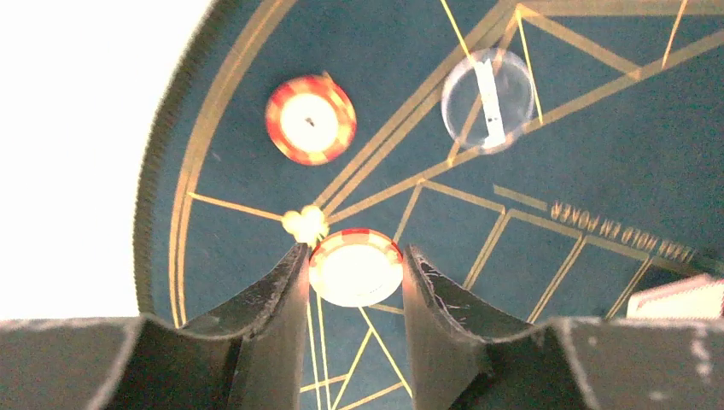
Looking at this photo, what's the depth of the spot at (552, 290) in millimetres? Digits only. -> 260
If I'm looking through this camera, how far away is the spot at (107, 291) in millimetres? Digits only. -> 211
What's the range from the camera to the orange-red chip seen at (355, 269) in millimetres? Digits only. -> 146
